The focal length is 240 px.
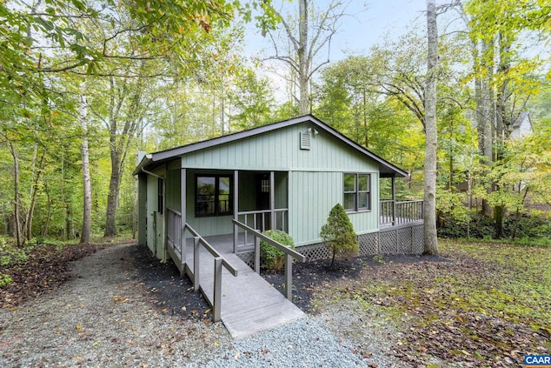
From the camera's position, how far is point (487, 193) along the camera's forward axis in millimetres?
12581

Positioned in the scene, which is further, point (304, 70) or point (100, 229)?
point (100, 229)

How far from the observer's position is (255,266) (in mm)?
5501

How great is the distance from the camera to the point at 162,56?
4723 millimetres

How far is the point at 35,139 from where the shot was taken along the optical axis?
547 cm

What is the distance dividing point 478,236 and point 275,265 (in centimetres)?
1297

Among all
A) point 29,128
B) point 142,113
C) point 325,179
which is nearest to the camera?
point 29,128

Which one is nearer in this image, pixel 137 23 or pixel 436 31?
pixel 137 23

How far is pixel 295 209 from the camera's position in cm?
737

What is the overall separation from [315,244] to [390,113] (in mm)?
9674

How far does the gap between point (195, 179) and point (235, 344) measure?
5.50 m

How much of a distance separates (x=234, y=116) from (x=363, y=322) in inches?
558

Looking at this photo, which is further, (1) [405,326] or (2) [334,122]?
(2) [334,122]

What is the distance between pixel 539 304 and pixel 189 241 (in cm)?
852

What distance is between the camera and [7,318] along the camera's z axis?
3939 mm

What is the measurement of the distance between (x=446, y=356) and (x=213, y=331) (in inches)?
128

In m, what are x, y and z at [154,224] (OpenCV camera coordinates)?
(-4.54, 1.53, 8.90)

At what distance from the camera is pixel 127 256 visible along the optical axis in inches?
341

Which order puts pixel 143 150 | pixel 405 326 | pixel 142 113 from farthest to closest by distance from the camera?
pixel 143 150
pixel 142 113
pixel 405 326

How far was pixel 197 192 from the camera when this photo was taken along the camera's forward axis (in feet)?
25.9

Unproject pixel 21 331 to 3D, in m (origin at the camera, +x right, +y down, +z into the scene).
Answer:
(-3.82, 2.22, 3.58)

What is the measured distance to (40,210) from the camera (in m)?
14.4

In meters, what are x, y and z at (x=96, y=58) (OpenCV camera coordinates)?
(-2.46, -1.72, 3.27)
